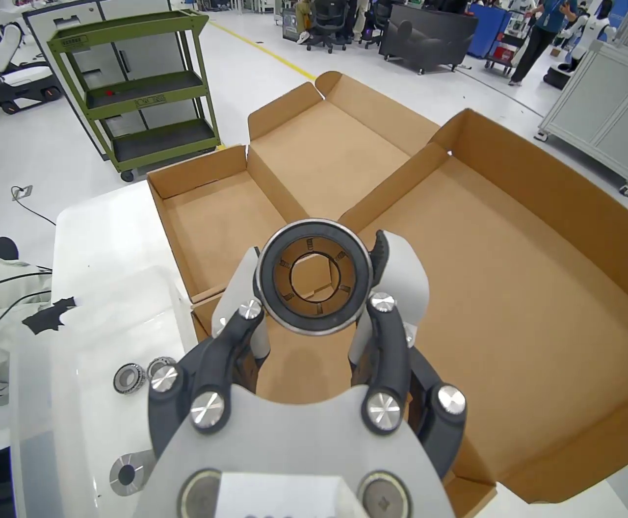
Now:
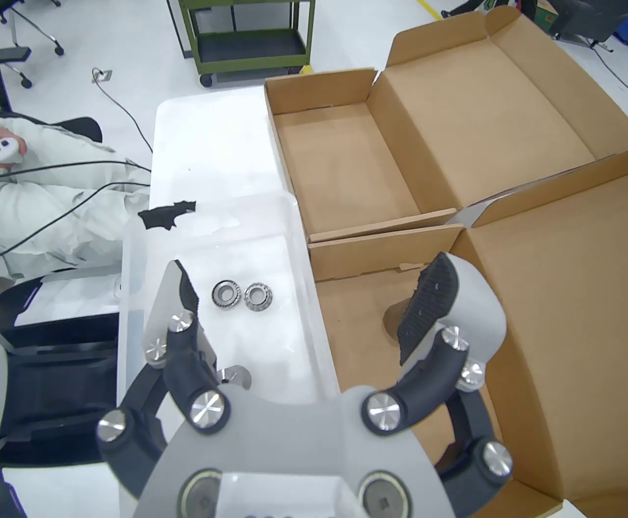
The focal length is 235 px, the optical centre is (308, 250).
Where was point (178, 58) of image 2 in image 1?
[98, 161]
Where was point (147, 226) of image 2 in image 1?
[35, 332]
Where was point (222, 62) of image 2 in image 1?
[139, 157]
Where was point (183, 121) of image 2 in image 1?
[82, 223]
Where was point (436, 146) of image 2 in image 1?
[297, 192]
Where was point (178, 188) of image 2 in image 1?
[78, 286]
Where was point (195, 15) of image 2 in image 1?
[106, 123]
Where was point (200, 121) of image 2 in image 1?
[98, 220]
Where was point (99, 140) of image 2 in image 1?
[14, 257]
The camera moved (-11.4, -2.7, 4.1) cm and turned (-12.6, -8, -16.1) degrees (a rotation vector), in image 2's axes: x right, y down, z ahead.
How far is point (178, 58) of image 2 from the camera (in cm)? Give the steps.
Match in image 1: (98, 161)
Lens distortion: too large to triangulate
Estimated depth ≈ 143.4 cm
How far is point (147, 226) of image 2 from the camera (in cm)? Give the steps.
Match in image 1: (35, 332)
Lens distortion: too large to triangulate
Estimated depth ≈ 27.1 cm
